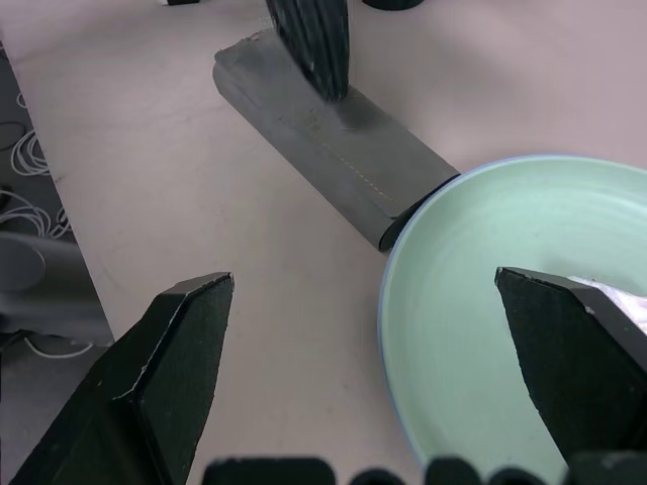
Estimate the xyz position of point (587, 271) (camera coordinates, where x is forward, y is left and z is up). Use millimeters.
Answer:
(174, -119, -12)

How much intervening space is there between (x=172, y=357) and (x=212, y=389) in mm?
23

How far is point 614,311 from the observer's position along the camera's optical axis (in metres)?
0.07

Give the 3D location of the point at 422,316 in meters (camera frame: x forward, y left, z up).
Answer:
(0.158, -0.041, -0.029)

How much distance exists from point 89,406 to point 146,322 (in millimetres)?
17

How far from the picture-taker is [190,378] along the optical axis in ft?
0.23

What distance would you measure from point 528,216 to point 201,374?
16.4 cm

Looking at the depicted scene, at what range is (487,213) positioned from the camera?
7.11 inches

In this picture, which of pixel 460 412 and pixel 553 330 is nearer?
pixel 553 330

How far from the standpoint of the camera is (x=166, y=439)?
0.06 m

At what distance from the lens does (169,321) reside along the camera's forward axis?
6.8 centimetres

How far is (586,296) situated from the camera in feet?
0.23

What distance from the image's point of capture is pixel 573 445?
7.0 cm

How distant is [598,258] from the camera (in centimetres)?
17.6

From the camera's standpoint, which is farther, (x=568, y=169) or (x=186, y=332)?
(x=568, y=169)

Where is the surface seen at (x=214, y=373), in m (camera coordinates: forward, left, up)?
(0.086, 0.022, -0.028)

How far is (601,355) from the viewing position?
0.06 meters

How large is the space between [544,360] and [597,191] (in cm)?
14.1

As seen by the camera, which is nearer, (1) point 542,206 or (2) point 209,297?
(2) point 209,297

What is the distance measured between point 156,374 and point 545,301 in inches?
2.87
